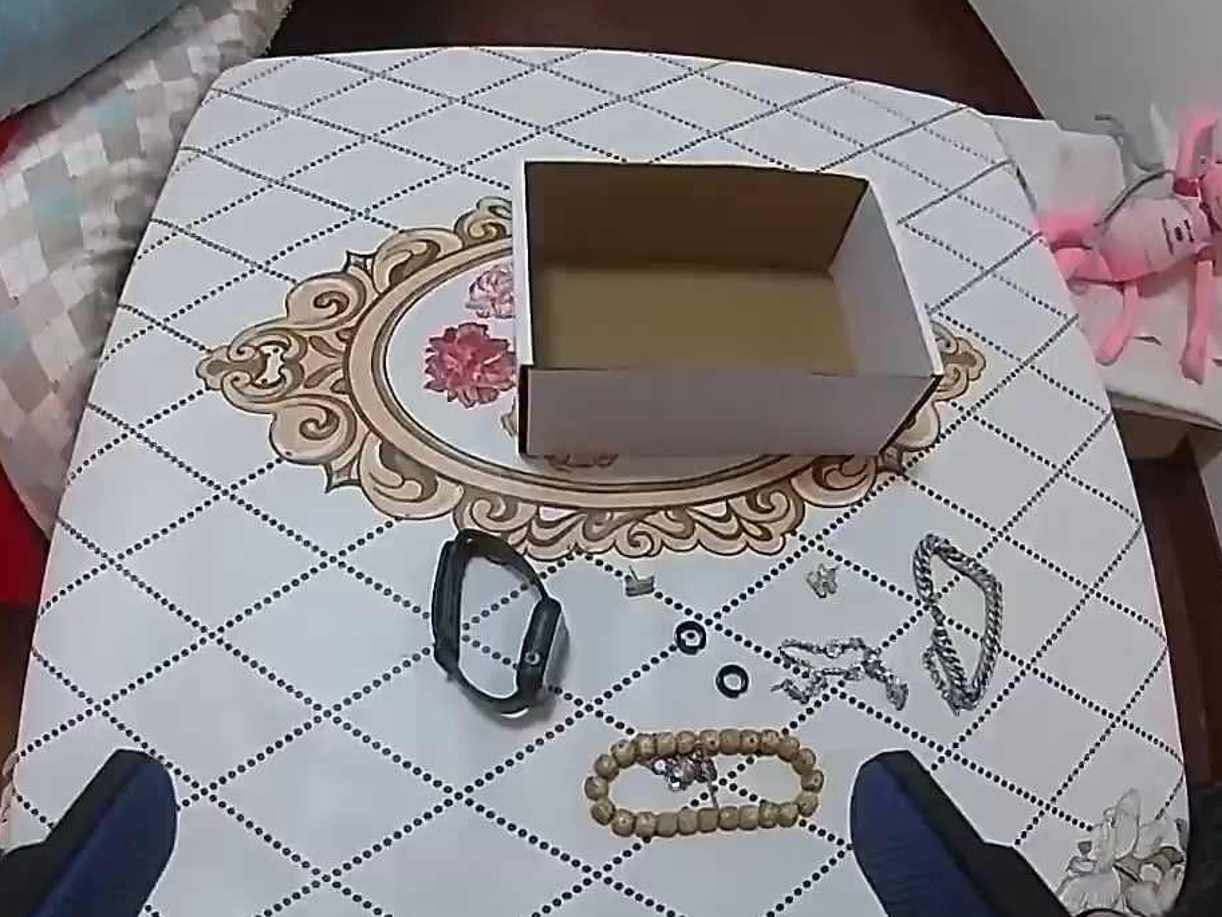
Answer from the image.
<question>Suppose the image is mirrored so that its top and bottom trade places. Is the pink plush toy then on the right or left side? Format: JSON</question>
<answer>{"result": "right"}</answer>
<question>Suppose the robot's fingers can barely span the white diamond-pattern cloth at (393, 868). Would they span the black smartwatch? Format: JSON</question>
<answer>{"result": "yes"}</answer>
<question>Suppose a person claims the pink plush toy is closer to the lens than the black smartwatch. Is that person wrong or right? Format: JSON</question>
<answer>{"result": "wrong"}</answer>
<question>For the pink plush toy to come late in a sideways sweep across the picture, which side should the sweep start on, left or right? Format: JSON</question>
<answer>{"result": "left"}</answer>
<question>To touch the black smartwatch, would the camera have to travel farther than the pink plush toy is from it? Format: JSON</question>
<answer>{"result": "no"}</answer>
<question>Which of the black smartwatch or the white diamond-pattern cloth at (393, 868) would a compact lightbox more easily hold for photographing? Format: JSON</question>
<answer>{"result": "the black smartwatch"}</answer>
